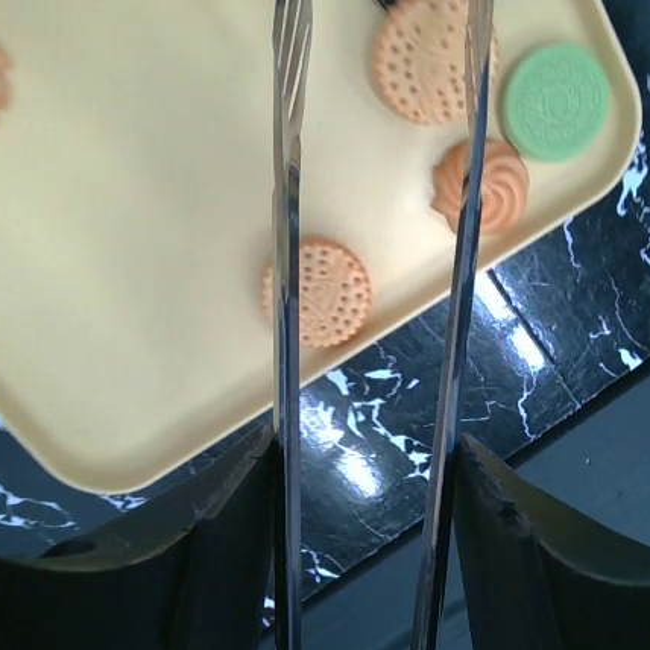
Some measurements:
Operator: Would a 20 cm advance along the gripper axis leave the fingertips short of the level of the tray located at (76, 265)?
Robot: no
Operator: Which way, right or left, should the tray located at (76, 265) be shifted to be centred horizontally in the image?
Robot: right
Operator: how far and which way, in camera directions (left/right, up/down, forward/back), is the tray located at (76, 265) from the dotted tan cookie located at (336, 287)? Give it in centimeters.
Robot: 11.3 cm left, then 1.0 cm up, then 0.0 cm back
